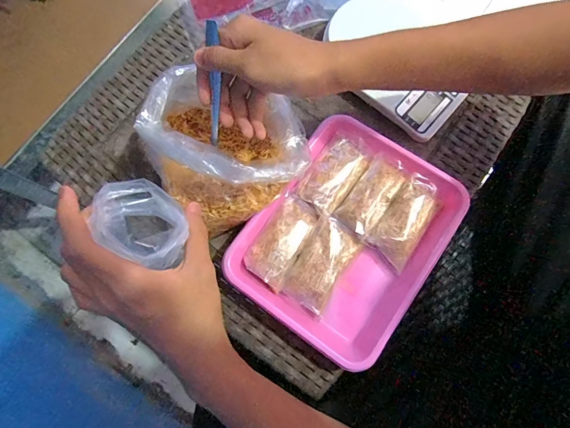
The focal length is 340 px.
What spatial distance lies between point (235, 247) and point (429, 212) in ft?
0.661

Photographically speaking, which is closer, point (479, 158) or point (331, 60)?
point (331, 60)

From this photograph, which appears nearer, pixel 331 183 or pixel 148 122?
pixel 148 122

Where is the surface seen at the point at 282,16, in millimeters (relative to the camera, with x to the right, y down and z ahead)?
(-3, -256, 442)

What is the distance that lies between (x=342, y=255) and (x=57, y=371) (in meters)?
0.574

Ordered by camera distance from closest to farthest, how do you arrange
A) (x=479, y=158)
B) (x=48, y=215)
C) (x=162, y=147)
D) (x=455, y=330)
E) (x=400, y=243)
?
(x=162, y=147), (x=400, y=243), (x=479, y=158), (x=455, y=330), (x=48, y=215)

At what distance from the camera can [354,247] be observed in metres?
0.354

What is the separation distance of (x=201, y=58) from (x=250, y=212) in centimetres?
14.2

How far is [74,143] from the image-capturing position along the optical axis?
41.9 cm

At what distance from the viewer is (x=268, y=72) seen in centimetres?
26.5

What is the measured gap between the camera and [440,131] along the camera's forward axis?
39.7 cm

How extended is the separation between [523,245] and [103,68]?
75.0cm

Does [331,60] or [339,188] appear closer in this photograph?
[331,60]

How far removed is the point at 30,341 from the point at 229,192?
22.32 inches

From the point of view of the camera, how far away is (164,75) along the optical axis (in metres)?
0.324

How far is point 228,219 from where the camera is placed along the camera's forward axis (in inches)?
13.28

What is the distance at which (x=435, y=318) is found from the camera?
1.580 feet

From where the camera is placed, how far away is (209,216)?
33.6 centimetres

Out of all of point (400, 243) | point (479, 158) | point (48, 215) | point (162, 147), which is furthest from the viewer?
point (48, 215)

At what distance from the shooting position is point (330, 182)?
1.195 feet

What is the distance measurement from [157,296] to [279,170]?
0.482 ft

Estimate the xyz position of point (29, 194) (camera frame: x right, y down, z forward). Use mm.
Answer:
(-454, -34, 605)

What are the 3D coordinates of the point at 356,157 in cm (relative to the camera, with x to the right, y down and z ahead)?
(7.8, -6.2, 37.0)
